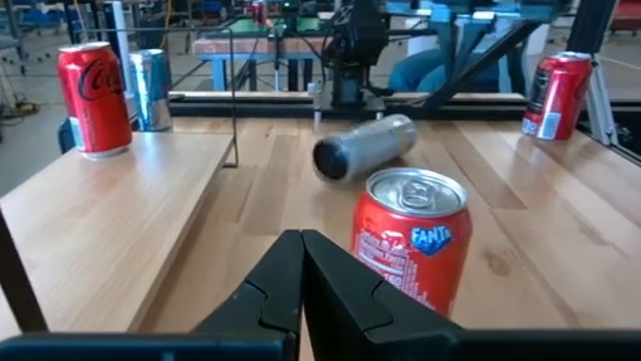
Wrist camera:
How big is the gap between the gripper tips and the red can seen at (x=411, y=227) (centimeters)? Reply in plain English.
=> Close to 11.7 cm.
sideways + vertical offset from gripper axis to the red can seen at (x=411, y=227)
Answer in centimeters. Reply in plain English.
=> It's 6.4 cm to the right and 3.8 cm down in the gripper's frame.
